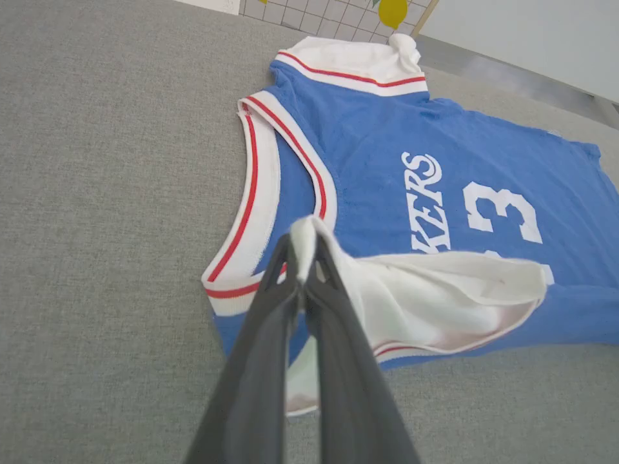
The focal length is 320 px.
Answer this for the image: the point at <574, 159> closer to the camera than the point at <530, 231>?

nope

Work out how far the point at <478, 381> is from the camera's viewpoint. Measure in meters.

0.236m

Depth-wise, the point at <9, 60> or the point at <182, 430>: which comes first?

the point at <182, 430>

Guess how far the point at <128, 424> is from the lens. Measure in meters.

0.158m

